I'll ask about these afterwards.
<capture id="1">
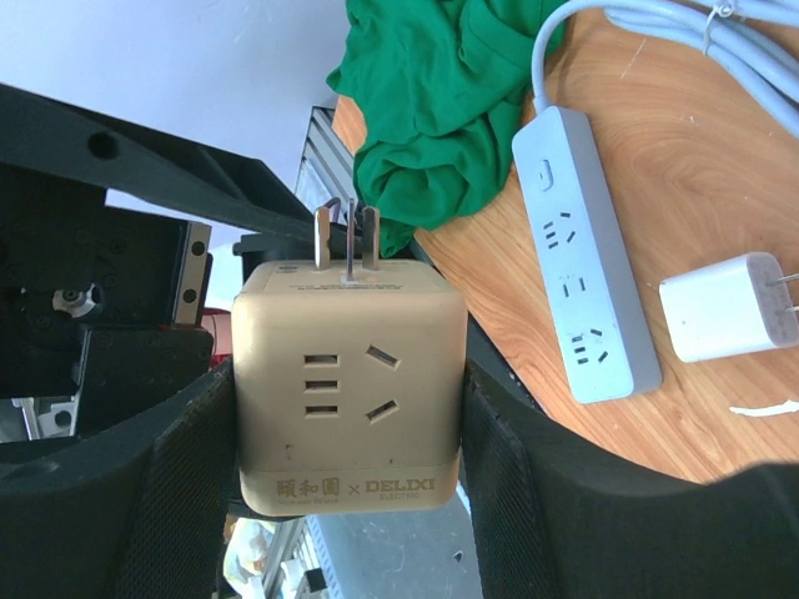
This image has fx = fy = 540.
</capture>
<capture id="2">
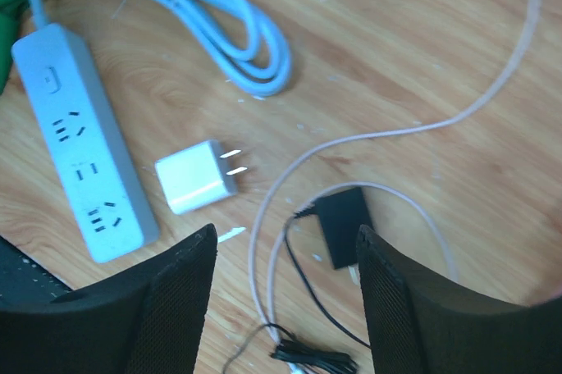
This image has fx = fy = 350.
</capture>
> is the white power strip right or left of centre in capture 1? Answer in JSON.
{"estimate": "right"}
